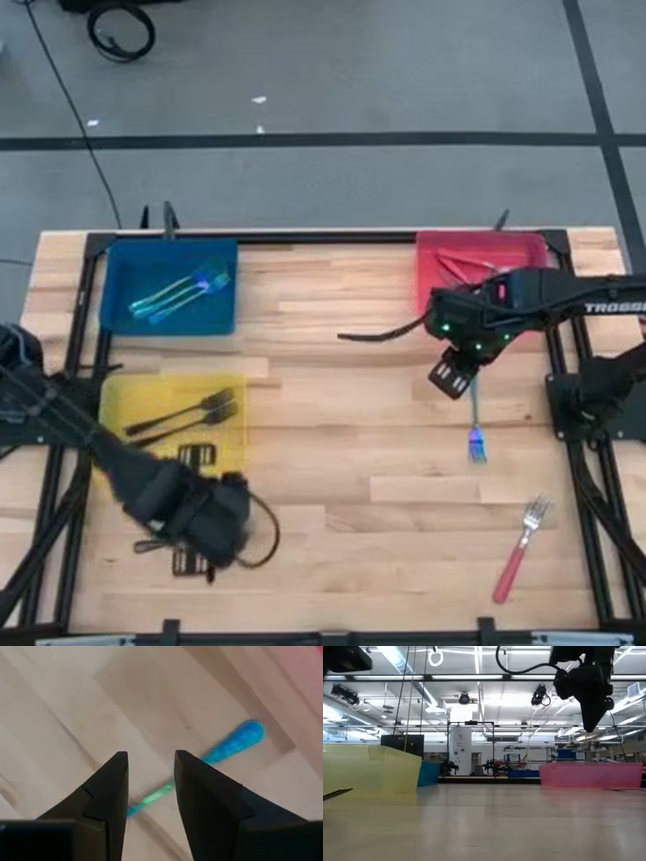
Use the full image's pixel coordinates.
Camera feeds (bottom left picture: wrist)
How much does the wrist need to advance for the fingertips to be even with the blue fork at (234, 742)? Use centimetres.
11.0 cm

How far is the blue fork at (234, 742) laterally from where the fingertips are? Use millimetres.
77 mm right

